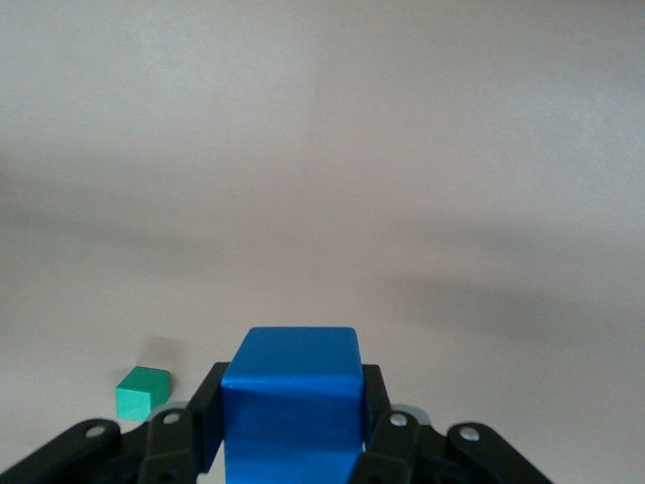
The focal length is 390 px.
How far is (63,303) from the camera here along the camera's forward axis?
0.525 meters

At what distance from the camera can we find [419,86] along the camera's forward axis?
41.5 cm

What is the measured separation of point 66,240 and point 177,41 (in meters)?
0.288

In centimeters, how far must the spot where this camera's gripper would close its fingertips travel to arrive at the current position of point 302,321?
34.3

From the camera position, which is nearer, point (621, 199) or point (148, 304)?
point (621, 199)

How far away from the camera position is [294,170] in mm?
451

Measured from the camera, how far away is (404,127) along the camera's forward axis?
1.406 feet

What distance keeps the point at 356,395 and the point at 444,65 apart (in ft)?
1.263

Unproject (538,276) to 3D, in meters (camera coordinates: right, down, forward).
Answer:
(0.255, 0.040, 0.463)

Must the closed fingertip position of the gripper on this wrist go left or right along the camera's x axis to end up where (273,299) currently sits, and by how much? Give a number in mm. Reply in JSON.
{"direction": "left", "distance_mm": 55}

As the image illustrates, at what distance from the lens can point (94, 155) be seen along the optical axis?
1.525 feet

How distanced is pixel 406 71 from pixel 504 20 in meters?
0.107

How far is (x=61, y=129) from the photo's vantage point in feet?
1.506

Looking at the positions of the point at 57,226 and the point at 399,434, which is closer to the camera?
the point at 399,434

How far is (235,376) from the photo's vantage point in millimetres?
131

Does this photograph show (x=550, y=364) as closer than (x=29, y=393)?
Yes

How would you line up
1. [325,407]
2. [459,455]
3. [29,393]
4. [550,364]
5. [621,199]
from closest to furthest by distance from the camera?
[459,455]
[325,407]
[621,199]
[550,364]
[29,393]

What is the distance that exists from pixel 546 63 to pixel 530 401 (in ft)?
1.356

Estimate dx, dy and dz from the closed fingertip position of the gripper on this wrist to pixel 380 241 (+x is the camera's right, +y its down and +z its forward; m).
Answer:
(0.077, -0.062, 0.303)

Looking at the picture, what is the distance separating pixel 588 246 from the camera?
449 mm

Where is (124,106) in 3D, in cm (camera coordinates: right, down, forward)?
(-23.1, -15.8, 44.6)

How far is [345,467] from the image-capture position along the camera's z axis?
0.428 ft

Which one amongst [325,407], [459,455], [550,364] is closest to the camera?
[459,455]

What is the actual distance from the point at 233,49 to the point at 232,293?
28.7 cm

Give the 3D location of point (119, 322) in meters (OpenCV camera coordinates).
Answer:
(-0.279, 0.107, 0.526)

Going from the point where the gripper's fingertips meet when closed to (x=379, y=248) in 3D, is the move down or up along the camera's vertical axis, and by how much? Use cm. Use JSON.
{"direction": "up", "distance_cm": 5.4}

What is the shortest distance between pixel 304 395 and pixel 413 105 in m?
0.370
